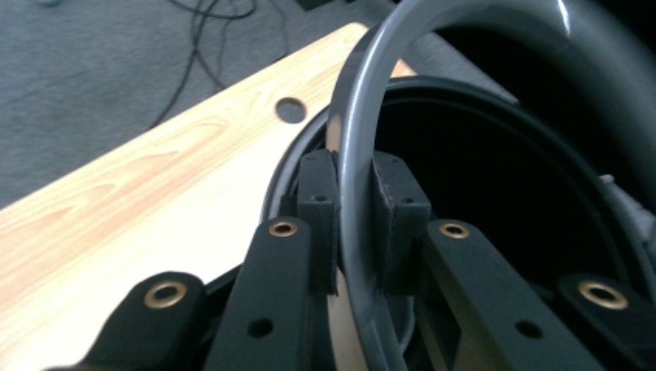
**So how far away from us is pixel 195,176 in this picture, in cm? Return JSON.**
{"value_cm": 44.0}

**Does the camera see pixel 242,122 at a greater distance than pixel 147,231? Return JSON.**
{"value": true}

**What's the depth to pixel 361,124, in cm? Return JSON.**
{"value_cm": 9.9}

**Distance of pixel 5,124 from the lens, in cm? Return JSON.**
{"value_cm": 100.2}

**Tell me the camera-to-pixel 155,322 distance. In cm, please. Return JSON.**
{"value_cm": 5.4}

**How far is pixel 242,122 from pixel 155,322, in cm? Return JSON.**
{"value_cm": 46.1}

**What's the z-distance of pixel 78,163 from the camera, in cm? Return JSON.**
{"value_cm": 101.0}

